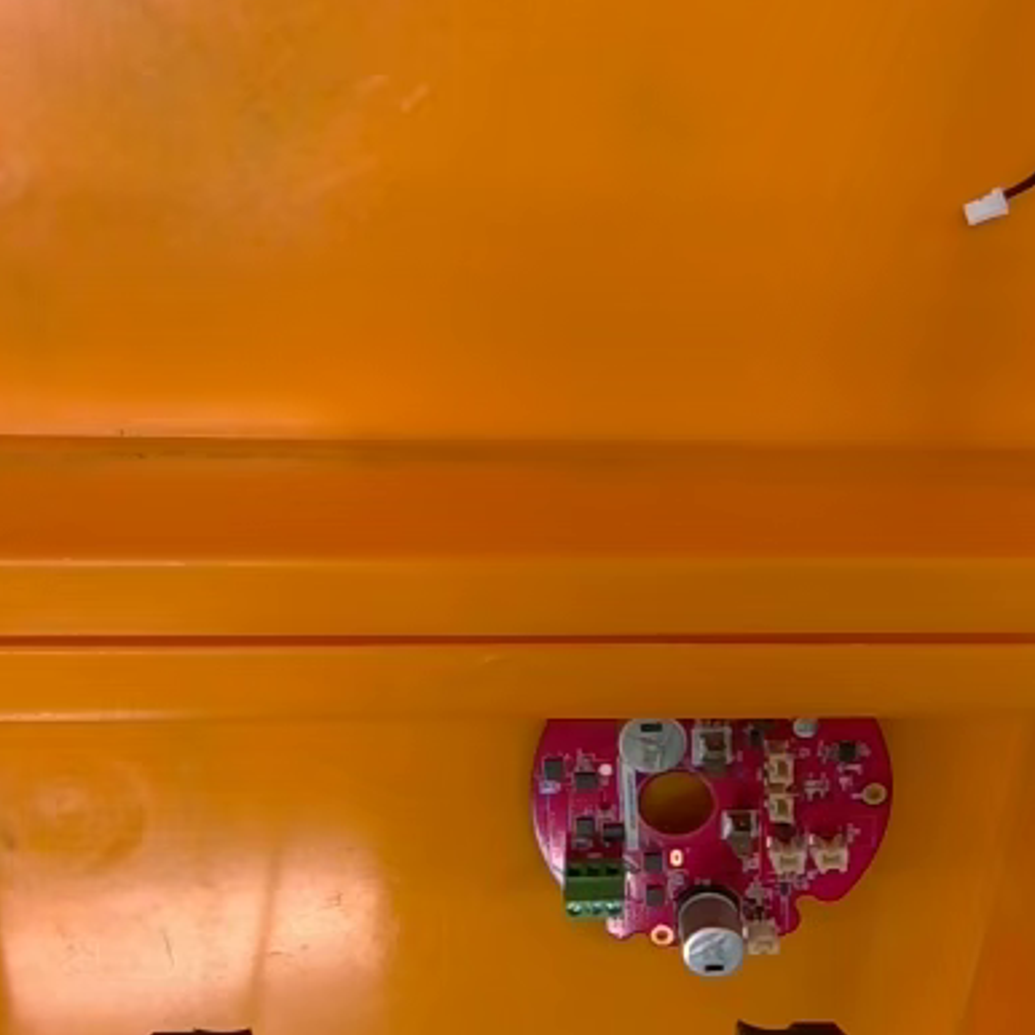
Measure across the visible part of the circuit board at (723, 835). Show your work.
True size ≈ 8.9 cm
Endpoints: (537, 835), (883, 835)
Apparent size = 883 - 537 = 346 px
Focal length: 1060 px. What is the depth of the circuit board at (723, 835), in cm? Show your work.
Depth = focal length × true size / apparent size = 1060 × 8.9 / 346 = 27.3 cm
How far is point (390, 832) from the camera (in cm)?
27.7
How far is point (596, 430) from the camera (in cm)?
24.4
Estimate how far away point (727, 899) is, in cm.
27.7
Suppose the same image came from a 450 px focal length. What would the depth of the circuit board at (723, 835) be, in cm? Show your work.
Depth = focal length × true size / apparent size = 450 × 8.9 / 346 = 11.6 cm
